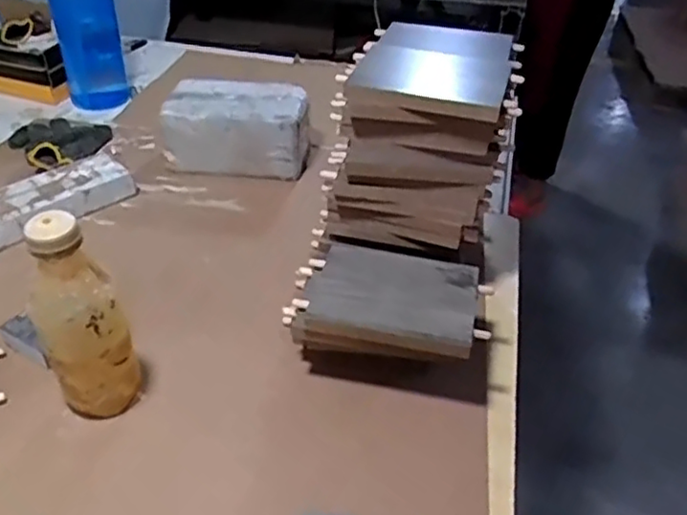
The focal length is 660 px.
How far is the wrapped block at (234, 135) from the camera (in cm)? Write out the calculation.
Endpoints: (159, 124), (308, 132)
Physical size: about 22.3 cm
Size in pixels = sqrt((308 - 159)^2 + (132 - 124)^2) = 149 px
Depth = focal length * physical size / size in pixels = 660 * 22.3 / 149 = 98.8 cm
